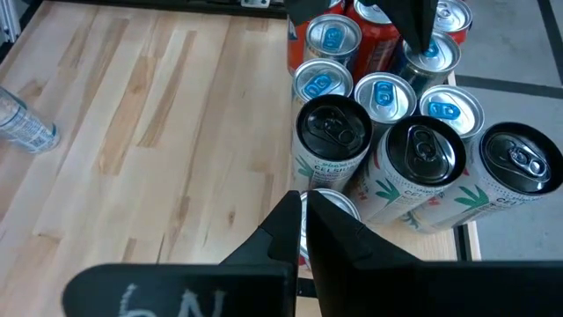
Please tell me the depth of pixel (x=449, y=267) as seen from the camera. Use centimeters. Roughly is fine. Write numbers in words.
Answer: Four centimetres.
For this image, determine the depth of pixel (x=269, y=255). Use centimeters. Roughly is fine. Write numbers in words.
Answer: Six centimetres.
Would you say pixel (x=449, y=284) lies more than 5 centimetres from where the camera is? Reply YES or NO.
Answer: NO.
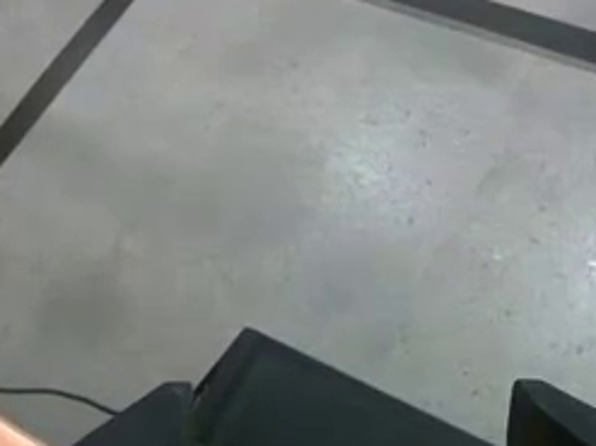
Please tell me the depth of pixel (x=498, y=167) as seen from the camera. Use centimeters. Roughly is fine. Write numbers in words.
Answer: One hundred forty-one centimetres.
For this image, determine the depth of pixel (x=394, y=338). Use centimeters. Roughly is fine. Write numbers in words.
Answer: One hundred twenty-nine centimetres.
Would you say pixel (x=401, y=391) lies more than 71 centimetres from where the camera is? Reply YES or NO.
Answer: YES.
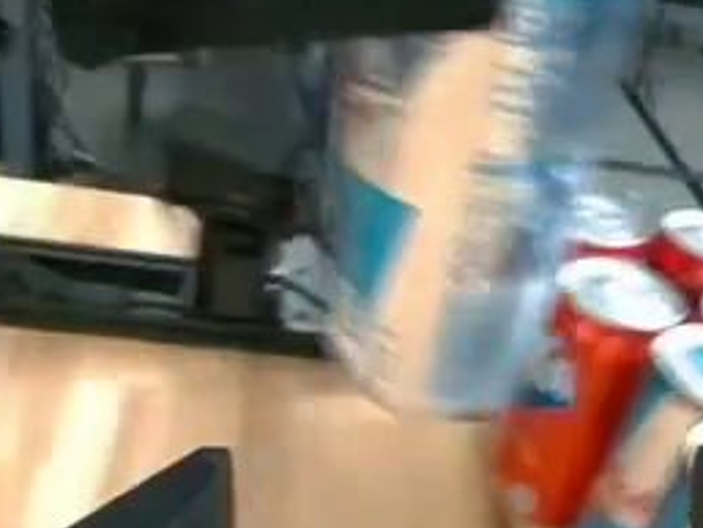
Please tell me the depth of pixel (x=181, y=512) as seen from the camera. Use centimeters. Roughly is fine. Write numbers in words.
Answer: Eight centimetres.
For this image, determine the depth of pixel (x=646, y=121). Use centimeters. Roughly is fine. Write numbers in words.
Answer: Three hundred sixty-nine centimetres.
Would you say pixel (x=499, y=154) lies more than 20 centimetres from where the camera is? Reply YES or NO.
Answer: NO.
